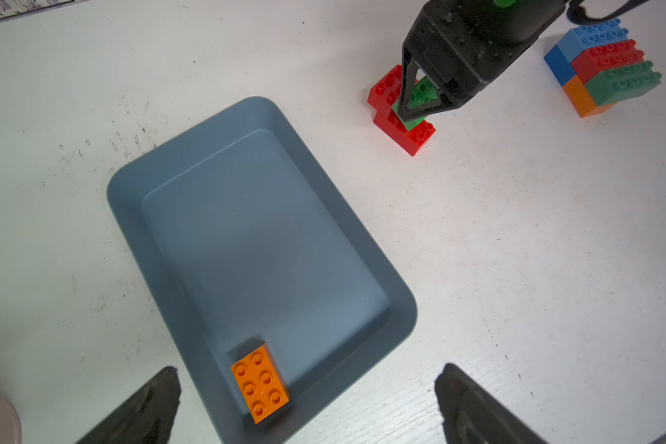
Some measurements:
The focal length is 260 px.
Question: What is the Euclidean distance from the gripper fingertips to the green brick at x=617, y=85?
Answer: ~44.7 centimeters

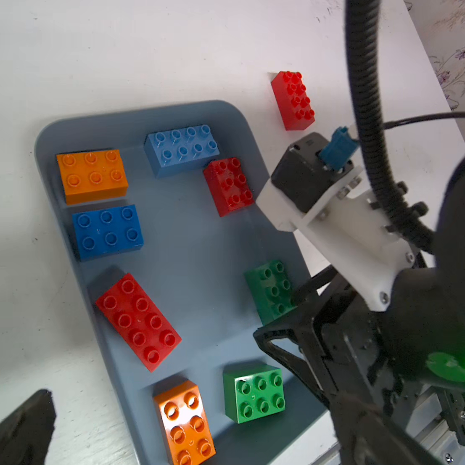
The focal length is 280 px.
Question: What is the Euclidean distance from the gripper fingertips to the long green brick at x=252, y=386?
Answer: ~15.8 centimeters

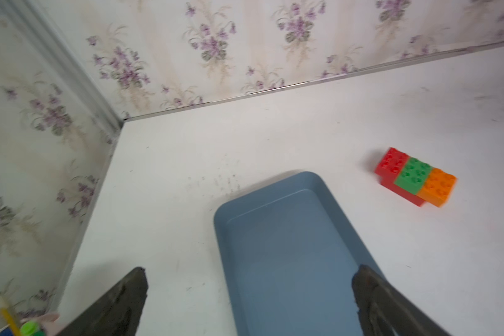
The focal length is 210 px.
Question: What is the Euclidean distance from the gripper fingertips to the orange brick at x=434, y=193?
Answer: ~33.6 centimeters

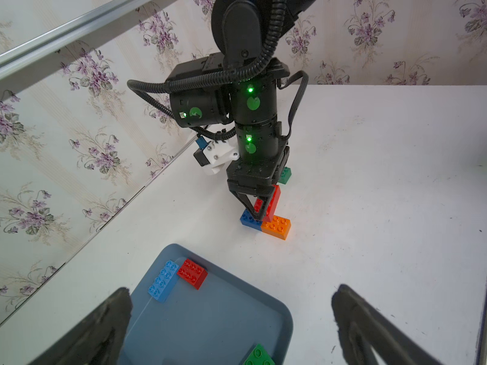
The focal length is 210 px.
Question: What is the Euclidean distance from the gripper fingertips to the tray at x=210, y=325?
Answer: ~29.2 centimeters

